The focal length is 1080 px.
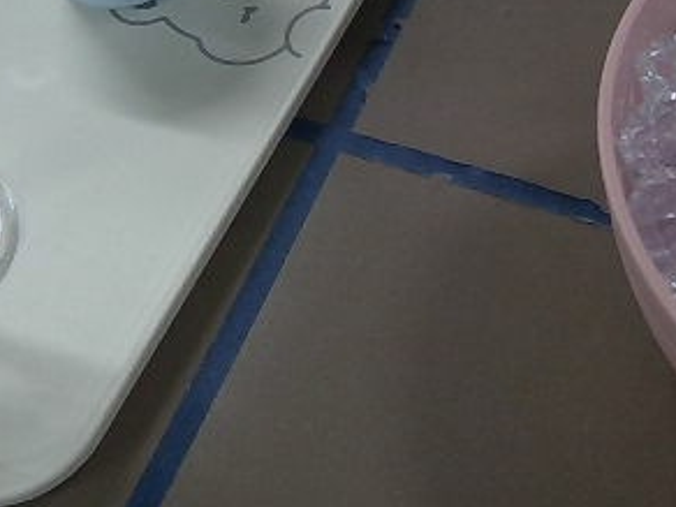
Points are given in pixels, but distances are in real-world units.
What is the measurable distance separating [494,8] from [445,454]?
0.184 metres

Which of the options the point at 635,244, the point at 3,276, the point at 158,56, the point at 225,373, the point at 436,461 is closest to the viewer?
the point at 635,244

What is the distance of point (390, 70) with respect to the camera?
0.411m

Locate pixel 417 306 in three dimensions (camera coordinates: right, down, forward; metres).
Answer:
(0.027, 0.018, 0.359)

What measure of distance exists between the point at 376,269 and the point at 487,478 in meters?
0.081

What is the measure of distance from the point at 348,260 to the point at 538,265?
0.212 ft

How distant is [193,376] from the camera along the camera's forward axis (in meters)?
0.356

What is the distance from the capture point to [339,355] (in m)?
0.354

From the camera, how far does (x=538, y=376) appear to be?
34.2cm

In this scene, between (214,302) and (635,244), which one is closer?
(635,244)

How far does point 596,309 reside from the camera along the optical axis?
1.153 feet

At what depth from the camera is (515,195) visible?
376mm

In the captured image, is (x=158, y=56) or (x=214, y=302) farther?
(x=158, y=56)

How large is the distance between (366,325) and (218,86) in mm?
117

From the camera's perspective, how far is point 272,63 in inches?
16.40

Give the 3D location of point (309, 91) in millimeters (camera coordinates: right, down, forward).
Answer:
(-11, -62, 410)

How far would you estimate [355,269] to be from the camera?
369 millimetres

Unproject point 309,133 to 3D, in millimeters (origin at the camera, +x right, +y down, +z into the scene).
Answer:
(-11, -45, 400)

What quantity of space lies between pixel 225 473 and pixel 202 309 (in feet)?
0.190

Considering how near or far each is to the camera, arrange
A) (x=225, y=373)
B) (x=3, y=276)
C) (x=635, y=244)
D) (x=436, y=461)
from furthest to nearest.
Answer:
(x=3, y=276) > (x=225, y=373) > (x=436, y=461) > (x=635, y=244)

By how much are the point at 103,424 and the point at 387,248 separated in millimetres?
108

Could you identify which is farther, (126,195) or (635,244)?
(126,195)

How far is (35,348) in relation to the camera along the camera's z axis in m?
0.366
